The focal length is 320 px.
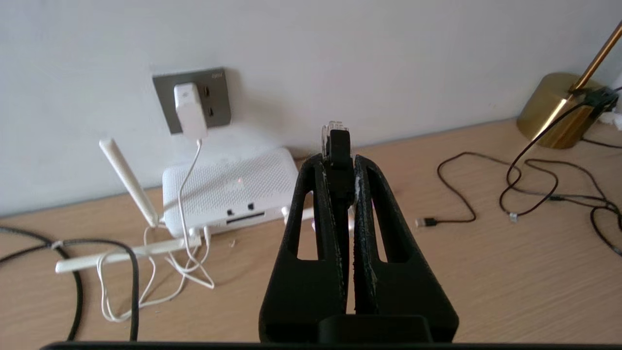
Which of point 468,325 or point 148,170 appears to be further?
point 148,170

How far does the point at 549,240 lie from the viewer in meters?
0.466

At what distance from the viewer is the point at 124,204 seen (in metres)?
0.473

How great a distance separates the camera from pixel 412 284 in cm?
7.6

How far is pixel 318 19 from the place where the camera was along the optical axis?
387 mm

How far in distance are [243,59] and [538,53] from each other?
1.737 ft

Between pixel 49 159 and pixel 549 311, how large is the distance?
0.664 metres

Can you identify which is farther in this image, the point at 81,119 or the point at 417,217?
the point at 417,217

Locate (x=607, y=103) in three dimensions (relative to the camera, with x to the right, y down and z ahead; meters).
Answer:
(0.507, -0.131, 0.541)

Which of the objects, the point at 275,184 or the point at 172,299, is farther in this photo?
the point at 275,184

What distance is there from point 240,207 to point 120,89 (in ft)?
0.672

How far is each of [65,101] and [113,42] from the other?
94 millimetres

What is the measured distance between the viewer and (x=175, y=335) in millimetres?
356

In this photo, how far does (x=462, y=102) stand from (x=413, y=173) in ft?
0.596

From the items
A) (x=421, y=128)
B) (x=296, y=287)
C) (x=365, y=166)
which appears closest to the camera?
(x=296, y=287)

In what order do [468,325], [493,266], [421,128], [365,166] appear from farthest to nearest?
[421,128]
[493,266]
[468,325]
[365,166]

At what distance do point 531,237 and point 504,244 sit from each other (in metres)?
0.050

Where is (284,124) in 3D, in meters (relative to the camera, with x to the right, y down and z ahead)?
(-0.044, -0.087, 0.493)

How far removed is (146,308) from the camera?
37.6 cm

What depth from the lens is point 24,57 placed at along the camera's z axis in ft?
1.025

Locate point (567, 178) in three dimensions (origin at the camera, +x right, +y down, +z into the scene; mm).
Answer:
(452, -2, 556)

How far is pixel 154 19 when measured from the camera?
0.327 meters

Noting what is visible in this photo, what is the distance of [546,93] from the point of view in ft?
1.898
